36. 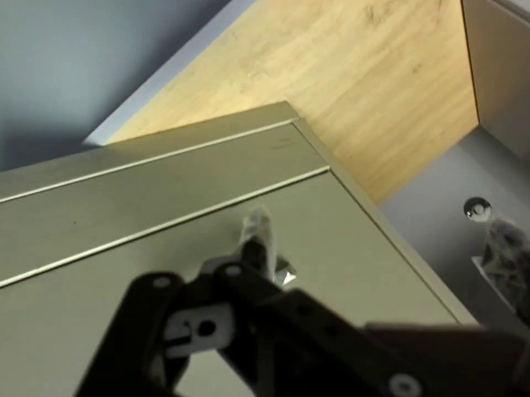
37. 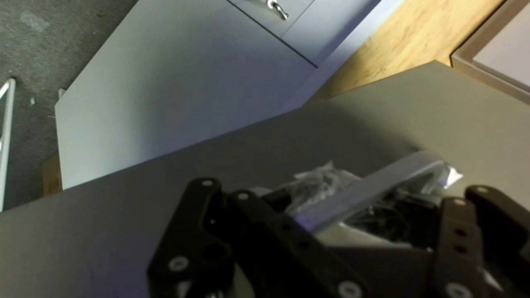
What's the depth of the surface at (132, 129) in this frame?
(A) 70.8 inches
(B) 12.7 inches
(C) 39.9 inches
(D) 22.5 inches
D

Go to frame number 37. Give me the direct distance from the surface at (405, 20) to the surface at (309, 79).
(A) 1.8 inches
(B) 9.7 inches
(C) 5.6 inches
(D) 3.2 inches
C

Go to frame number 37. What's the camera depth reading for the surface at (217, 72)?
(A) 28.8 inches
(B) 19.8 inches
B

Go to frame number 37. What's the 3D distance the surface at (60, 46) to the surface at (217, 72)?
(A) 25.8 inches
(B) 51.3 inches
A

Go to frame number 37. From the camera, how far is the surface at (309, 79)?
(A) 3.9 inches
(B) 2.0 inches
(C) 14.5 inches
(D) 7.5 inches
C

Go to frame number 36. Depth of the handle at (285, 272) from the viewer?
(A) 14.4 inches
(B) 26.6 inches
A

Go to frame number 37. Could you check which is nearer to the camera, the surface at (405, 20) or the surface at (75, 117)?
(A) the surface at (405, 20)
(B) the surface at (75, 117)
A

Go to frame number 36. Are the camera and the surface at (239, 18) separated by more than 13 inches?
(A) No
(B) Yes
B

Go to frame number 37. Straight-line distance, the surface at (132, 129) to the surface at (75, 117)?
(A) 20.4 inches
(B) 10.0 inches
B

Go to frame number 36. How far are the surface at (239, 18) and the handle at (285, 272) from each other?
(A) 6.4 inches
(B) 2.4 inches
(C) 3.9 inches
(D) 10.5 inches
D

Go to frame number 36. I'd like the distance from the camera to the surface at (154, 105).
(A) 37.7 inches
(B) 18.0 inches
B

